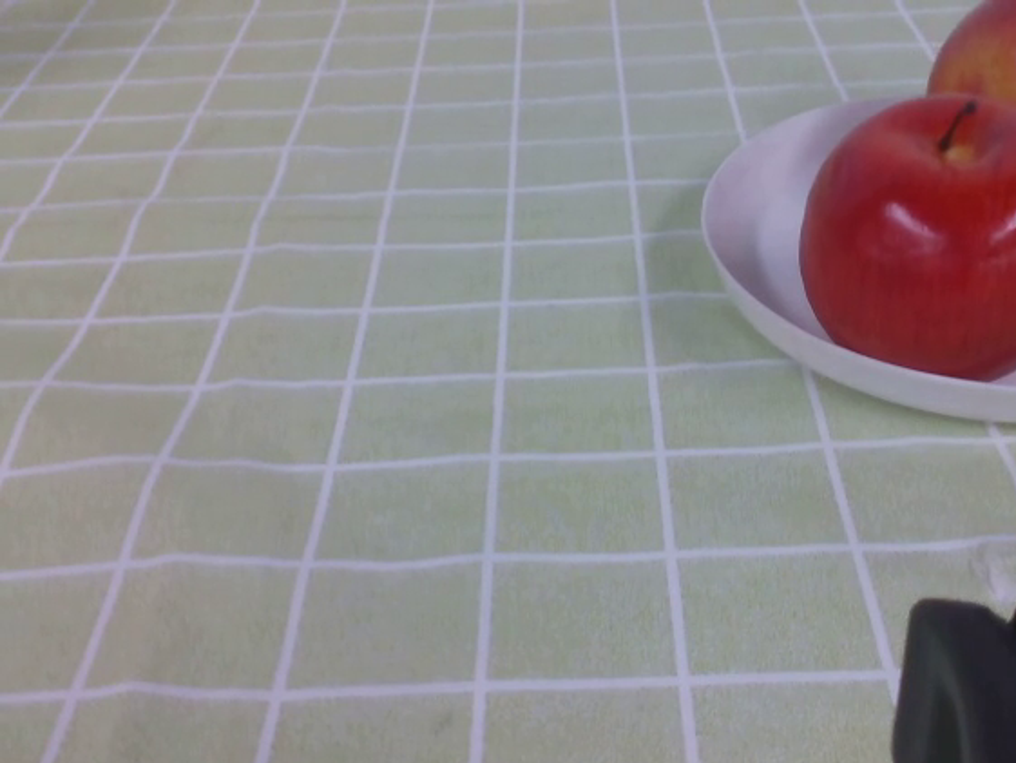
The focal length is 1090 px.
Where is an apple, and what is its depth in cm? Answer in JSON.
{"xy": [951, 243], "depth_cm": 28.3}
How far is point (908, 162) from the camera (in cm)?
29.1
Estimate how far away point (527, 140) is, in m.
0.469
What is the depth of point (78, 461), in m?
0.329
